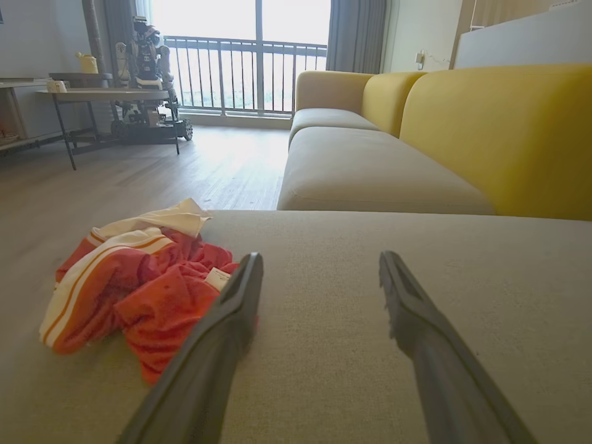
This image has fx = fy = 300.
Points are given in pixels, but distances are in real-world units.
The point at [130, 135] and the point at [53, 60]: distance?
Estimated: 0.80 metres.
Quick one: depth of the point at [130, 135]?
That's 2.60 metres.
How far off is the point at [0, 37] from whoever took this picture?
About 1.98 metres.
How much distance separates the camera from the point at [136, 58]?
The camera is 2.41 metres from the point at [136, 58].
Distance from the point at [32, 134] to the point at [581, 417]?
About 2.67 metres.
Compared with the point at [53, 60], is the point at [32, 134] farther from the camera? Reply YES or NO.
NO
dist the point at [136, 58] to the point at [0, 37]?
It's about 0.83 metres.
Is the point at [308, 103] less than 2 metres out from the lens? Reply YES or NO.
NO
